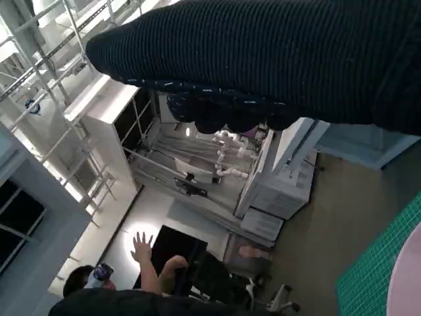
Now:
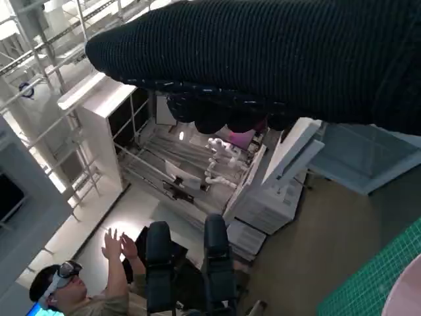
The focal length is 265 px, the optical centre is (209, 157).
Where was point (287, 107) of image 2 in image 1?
on the gripper
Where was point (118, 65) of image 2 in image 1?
on the gripper
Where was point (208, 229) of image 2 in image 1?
moved
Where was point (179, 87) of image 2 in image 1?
on the gripper
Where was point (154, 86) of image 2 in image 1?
on the gripper
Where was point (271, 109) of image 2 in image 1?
on the gripper
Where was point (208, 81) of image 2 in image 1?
on the gripper
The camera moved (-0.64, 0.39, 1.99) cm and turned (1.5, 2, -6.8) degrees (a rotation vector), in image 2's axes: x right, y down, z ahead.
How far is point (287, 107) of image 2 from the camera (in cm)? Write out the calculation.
In image 1: it moves with the camera, so can't triangulate
Depth ≈ 7.5 cm
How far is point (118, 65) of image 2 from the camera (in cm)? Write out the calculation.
In image 1: it moves with the camera, so can't triangulate
Depth ≈ 8.4 cm
